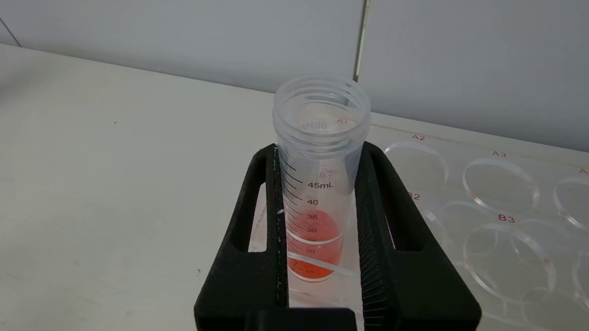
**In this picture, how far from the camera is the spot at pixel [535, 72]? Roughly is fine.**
About 9 inches.

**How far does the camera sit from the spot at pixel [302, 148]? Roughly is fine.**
Roughly 5 inches.

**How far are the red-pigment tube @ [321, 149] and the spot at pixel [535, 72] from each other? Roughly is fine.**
The distance is about 8 inches.

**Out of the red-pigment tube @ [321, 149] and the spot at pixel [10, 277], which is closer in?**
The red-pigment tube @ [321, 149] is closer.

